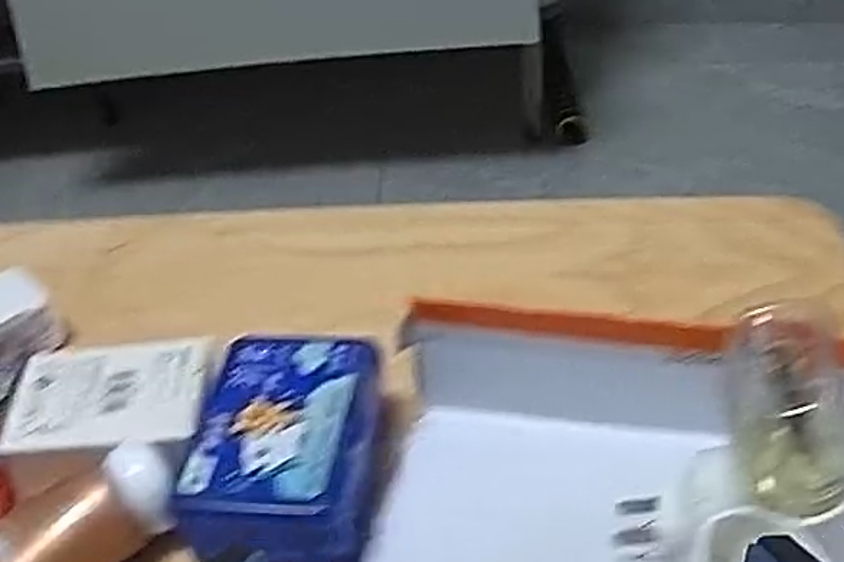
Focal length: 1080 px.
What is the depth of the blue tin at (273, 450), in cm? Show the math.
Actual size ≈ 6.1 cm
Edges: (192, 444), (373, 459)
Apparent size = √((373 − 192)² + (459 − 444)²) = 182 px
Depth = focal length × actual size / apparent size = 1080 × 6.1 / 182 = 36.2 cm
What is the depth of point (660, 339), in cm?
36.3
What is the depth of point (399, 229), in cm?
51.1
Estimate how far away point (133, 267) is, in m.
0.497
